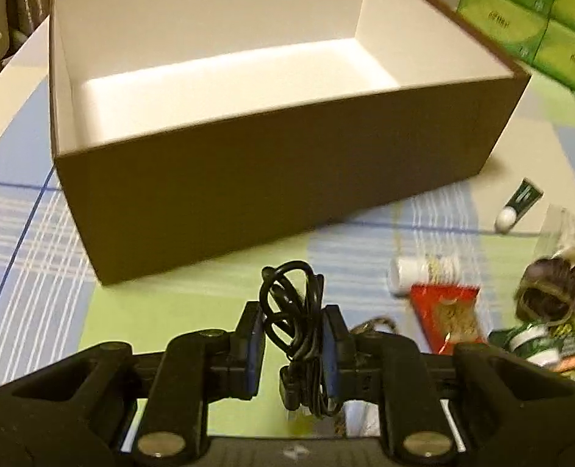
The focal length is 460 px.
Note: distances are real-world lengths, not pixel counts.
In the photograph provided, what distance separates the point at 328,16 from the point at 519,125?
0.251 m

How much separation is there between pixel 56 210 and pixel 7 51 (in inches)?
57.14

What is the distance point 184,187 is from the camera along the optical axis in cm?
24.7

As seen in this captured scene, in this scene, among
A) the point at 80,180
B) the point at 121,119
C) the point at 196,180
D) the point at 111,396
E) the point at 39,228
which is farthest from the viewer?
the point at 121,119

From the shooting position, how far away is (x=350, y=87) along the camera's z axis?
454mm

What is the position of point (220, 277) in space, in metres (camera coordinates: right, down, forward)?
(-0.046, 0.030, 0.306)

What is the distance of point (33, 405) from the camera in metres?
0.065

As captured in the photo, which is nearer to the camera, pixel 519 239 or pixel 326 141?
pixel 326 141

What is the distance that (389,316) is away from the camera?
0.302 metres

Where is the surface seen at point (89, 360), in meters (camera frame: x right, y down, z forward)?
(-0.042, 0.028, 0.089)

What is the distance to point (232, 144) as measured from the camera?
23.6 cm

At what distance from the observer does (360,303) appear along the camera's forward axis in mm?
306

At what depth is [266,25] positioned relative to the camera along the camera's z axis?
1.481 ft

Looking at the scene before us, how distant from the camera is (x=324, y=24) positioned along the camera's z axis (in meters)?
0.479

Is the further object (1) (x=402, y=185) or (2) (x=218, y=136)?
(1) (x=402, y=185)

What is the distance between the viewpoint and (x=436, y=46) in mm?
392

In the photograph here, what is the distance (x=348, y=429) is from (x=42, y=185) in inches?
11.55

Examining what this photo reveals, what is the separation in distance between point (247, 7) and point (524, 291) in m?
0.372

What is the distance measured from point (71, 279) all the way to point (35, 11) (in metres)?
1.522

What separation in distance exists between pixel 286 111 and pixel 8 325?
8.96 inches

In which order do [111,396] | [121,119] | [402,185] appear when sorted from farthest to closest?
[121,119] → [402,185] → [111,396]

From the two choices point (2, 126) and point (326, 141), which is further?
point (2, 126)

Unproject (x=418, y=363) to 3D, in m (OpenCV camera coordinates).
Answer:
(0.027, 0.027, 0.089)
